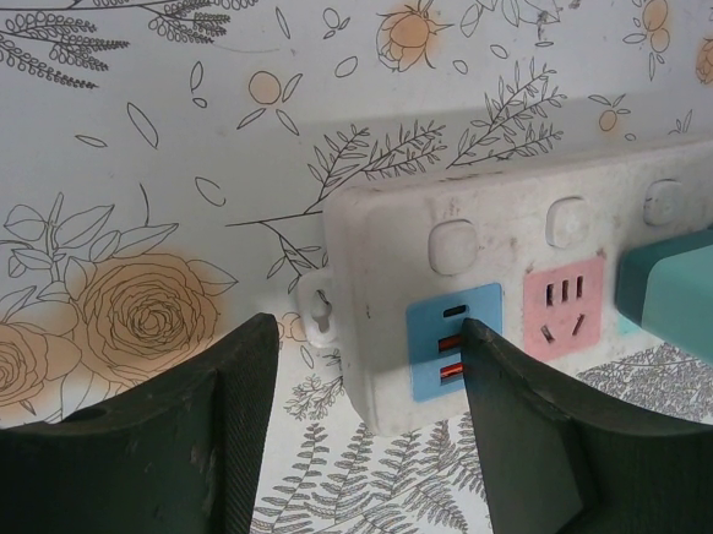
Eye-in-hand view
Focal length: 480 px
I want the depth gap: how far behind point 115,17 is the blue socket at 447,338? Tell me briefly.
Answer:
Approximately 0.025 meters.
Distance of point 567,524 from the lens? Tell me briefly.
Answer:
0.069 meters from the camera.
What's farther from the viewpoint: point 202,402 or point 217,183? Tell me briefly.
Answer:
It's point 217,183.
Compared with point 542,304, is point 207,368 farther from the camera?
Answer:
no
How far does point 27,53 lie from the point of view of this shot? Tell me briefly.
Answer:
About 0.118 meters.
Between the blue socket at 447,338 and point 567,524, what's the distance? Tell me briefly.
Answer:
Roughly 0.079 meters in a straight line.
